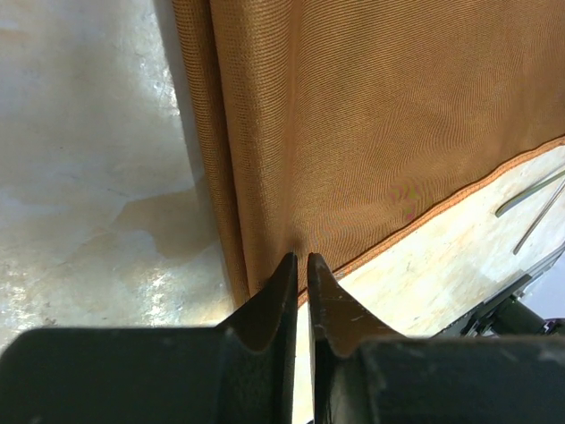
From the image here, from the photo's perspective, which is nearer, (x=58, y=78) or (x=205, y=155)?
(x=58, y=78)

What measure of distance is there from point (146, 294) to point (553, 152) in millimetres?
325

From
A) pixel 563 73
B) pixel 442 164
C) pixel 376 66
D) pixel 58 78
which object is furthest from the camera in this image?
pixel 563 73

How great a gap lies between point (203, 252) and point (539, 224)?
18.07 inches

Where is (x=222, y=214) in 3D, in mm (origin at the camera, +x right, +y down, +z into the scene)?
(-17, 1, 113)

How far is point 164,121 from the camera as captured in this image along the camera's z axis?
8.8cm

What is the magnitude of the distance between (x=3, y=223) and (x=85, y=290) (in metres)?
0.029

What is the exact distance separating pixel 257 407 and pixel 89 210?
64 millimetres

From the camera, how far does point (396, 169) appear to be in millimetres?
162

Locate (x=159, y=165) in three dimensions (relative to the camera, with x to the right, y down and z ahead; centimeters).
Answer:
(-2.9, -1.1, 9.4)

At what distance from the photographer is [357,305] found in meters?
0.093

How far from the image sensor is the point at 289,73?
0.095 metres

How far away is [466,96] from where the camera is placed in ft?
0.534

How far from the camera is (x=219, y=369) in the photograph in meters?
0.032

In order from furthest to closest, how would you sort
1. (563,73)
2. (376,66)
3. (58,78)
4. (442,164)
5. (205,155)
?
(563,73), (442,164), (376,66), (205,155), (58,78)

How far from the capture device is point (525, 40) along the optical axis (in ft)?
0.550

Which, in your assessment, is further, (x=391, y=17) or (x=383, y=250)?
(x=383, y=250)

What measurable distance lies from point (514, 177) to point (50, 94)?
29.1cm

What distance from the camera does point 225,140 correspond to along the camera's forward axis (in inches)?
3.91

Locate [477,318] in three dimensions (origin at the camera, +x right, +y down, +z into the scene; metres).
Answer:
(0.268, 0.145, 0.513)

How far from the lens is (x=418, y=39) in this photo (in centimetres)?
12.3

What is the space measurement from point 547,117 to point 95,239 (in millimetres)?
270
